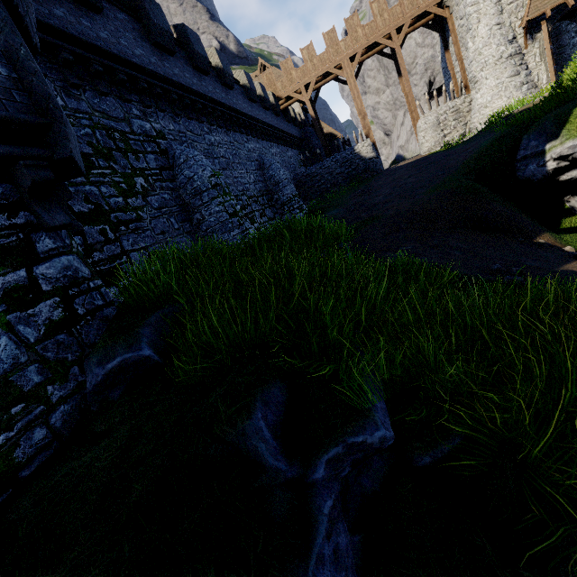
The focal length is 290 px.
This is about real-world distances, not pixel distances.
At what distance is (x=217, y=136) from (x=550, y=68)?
21.2 meters

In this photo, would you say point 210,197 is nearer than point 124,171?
No

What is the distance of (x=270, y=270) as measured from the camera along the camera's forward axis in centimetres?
432

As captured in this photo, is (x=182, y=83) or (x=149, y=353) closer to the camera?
(x=149, y=353)

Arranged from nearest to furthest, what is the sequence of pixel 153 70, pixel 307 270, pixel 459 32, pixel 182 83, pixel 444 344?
pixel 444 344
pixel 307 270
pixel 153 70
pixel 182 83
pixel 459 32

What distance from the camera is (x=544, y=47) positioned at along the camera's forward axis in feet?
60.8

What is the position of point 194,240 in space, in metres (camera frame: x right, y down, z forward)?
(-3.70, -1.90, 11.34)

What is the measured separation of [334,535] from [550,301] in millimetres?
3120

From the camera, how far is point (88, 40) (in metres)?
8.73

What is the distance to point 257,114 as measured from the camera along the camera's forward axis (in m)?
21.7

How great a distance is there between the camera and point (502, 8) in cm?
1852

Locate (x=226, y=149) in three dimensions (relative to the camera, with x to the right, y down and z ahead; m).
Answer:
(-3.51, -7.91, 16.38)

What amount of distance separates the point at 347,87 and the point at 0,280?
96.4 m

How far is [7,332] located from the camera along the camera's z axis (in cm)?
331

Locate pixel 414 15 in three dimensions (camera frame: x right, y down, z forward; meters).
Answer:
(9.64, -20.90, 22.11)

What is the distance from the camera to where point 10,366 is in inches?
128

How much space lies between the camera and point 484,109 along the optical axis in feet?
67.5

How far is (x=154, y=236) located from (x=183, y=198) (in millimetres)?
2651

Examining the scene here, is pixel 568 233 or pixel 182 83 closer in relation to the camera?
pixel 568 233

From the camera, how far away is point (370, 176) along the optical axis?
26078 mm

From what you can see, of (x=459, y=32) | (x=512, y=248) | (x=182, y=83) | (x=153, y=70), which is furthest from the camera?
(x=459, y=32)

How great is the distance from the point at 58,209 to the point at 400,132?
6310 cm

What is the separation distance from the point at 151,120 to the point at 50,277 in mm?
9873
